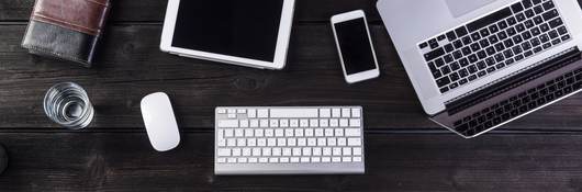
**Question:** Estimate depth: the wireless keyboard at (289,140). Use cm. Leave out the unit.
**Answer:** 173.1

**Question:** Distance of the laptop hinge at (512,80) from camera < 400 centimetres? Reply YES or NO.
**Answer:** YES

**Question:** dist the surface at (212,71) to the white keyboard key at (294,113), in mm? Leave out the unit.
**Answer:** 177

